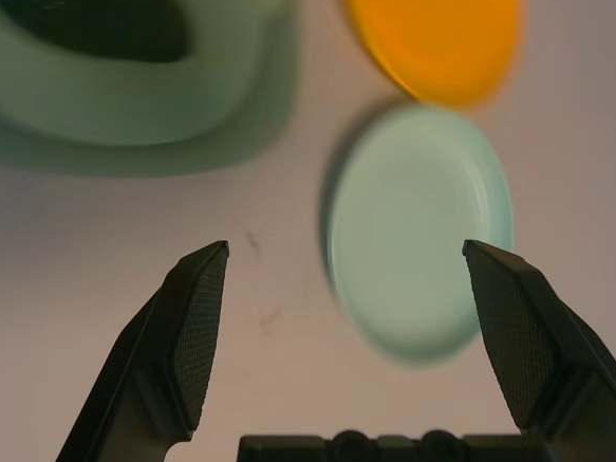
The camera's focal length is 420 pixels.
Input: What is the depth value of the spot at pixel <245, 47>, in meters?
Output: 0.247 m
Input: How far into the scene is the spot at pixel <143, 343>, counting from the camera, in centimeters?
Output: 8.0 cm
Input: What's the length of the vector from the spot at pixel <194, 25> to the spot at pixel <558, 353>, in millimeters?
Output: 235 mm
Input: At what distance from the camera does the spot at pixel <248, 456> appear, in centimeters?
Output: 6.3 cm
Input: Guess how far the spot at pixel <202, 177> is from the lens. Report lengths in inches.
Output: 9.6 in
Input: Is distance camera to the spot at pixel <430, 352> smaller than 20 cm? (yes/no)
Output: no
